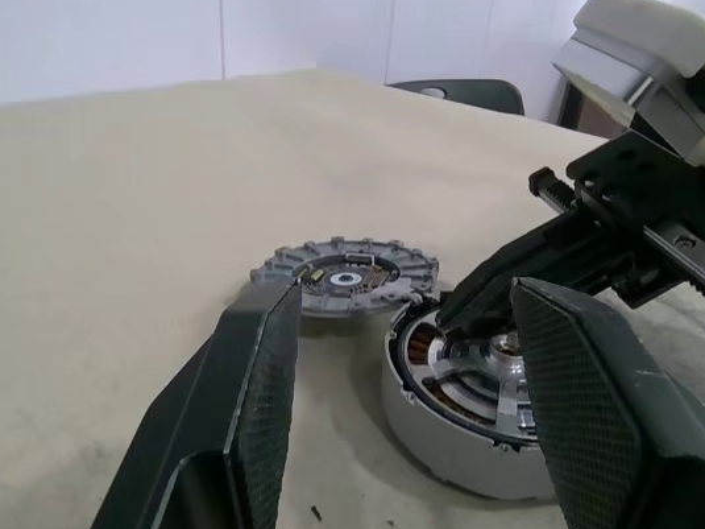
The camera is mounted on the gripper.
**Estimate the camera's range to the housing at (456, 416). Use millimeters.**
166

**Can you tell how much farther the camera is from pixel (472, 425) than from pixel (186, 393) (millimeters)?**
95

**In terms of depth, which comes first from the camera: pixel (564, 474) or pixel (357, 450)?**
pixel (564, 474)

